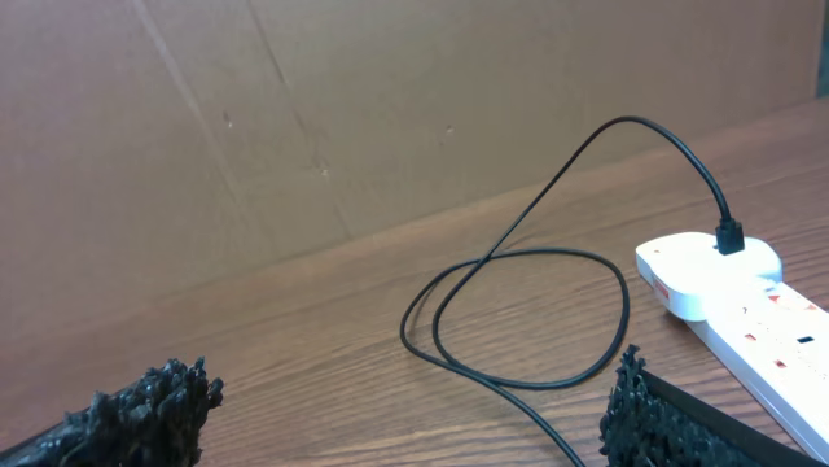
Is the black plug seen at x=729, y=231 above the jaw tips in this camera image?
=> Yes.
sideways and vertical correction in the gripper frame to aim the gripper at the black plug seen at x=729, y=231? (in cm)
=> 20.4 centimeters to the right; 4.0 centimeters down.
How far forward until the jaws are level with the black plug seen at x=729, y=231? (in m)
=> 0.174 meters.
